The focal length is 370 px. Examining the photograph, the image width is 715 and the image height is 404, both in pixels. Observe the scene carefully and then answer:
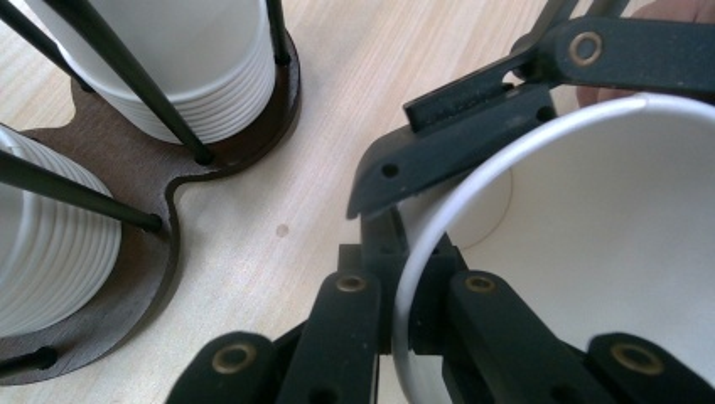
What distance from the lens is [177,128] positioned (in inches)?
5.25

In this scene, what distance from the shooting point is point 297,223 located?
0.181 meters

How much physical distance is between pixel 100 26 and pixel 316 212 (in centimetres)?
11.7

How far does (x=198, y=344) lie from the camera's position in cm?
16.5

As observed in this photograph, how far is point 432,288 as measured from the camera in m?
0.074

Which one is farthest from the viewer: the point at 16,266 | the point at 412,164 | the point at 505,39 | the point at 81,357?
the point at 505,39

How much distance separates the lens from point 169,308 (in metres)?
0.166

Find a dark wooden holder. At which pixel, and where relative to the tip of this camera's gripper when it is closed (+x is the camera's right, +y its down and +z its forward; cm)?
(127, 169), offset (-11.5, -2.3, 5.2)

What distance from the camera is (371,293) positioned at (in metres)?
0.065

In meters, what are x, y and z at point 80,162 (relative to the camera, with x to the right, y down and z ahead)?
(-0.126, -0.018, 0.164)

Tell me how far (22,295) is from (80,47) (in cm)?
7.8

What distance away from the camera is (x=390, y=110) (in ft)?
0.652

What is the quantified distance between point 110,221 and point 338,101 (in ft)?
0.394

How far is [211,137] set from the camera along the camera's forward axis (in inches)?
6.54

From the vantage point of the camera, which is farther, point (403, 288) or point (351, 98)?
point (351, 98)

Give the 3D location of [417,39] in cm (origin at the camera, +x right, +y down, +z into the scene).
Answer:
(3.4, -9.4, 21.0)

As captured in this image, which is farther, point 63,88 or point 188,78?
point 63,88
